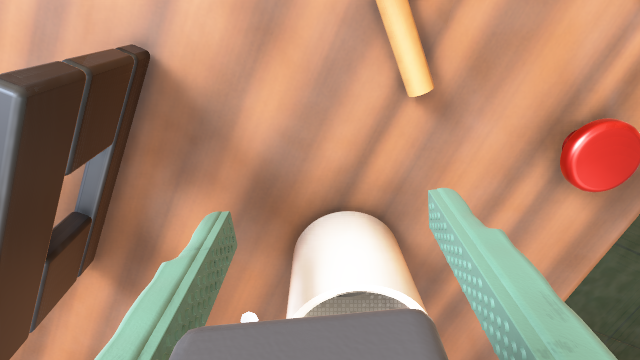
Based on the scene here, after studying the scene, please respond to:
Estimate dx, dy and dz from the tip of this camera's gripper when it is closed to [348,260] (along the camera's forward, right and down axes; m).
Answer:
(0.024, 0.009, 0.022)

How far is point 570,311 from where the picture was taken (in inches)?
3.50

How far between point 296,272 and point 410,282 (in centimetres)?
5.8

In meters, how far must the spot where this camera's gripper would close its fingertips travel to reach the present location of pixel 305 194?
0.073

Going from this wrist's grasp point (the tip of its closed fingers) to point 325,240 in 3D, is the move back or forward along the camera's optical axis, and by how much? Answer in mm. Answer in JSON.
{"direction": "forward", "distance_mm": 46}

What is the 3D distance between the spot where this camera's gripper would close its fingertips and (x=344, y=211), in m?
0.072

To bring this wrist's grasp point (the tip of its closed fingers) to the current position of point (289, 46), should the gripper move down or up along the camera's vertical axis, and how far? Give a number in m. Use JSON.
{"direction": "up", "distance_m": 0.084}

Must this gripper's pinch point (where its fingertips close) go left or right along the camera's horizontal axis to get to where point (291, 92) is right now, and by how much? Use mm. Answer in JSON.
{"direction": "left", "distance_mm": 19}

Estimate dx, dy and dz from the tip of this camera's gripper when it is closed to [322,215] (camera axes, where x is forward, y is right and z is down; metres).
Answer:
(0.077, -0.003, 0.006)

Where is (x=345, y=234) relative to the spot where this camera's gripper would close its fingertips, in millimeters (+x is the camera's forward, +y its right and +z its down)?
(46, 9, 13)

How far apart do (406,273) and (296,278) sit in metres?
0.055

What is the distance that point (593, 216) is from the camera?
0.250m

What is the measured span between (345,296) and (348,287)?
94mm

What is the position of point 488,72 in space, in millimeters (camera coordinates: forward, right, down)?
(213, 89, -57)

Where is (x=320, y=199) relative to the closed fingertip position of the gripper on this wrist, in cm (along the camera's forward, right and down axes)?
(7.3, -0.4, -0.4)

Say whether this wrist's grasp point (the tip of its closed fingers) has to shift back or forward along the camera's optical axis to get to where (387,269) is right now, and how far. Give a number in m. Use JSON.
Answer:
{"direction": "forward", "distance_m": 0.021}

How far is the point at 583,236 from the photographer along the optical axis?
25.5cm

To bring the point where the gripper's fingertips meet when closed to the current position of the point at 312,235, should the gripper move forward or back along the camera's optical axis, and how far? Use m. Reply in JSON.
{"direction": "forward", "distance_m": 0.060}

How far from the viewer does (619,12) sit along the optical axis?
203mm

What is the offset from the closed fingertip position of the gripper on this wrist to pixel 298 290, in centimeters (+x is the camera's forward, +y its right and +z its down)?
(2.5, -1.4, 3.7)
